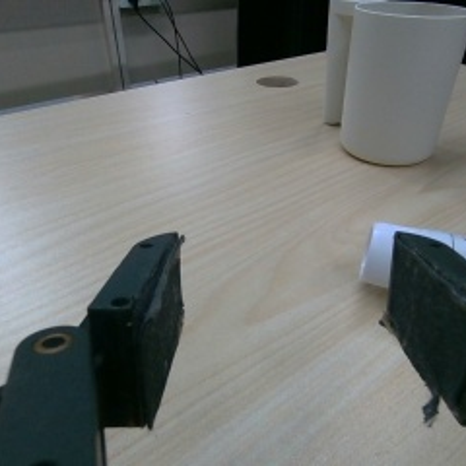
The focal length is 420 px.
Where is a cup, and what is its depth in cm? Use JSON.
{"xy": [410, 33], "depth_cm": 24.4}
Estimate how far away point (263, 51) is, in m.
1.44
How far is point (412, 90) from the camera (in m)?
0.26
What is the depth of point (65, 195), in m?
0.26
